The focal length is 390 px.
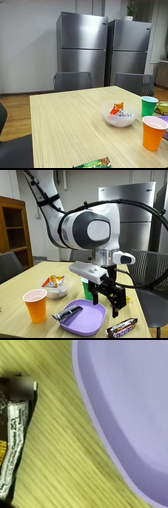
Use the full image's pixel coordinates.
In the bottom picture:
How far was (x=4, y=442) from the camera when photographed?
0.249 m

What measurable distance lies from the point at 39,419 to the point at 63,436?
0.021 m

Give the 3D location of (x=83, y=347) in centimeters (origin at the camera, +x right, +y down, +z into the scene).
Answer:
(-0.1, -4.8, 25.0)

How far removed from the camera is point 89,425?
0.916 ft

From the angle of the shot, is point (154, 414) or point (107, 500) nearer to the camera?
point (154, 414)

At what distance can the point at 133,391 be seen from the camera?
0.897 feet

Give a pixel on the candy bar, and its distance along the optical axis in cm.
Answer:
(3, 440), 24.8 cm

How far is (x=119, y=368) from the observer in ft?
0.872

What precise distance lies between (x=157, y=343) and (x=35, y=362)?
3.12 inches

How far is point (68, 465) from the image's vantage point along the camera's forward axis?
11.34 inches

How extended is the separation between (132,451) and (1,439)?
9.3cm

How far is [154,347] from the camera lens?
0.869 ft

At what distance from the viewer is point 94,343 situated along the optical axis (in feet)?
0.841

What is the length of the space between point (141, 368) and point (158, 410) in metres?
0.033

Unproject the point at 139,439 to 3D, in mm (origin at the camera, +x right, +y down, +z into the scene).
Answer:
(37, 10, 287)

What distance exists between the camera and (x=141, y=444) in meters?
0.288

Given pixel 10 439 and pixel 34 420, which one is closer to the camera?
pixel 10 439
